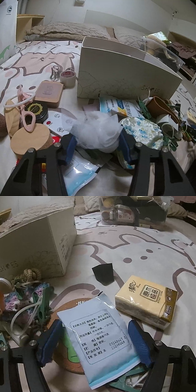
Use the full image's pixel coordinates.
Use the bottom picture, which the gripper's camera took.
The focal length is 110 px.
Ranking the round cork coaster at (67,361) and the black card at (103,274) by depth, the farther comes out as the black card.
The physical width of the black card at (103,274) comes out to 31 mm.
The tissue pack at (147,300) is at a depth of 111 mm.
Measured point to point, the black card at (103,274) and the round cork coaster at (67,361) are 134 mm apart.
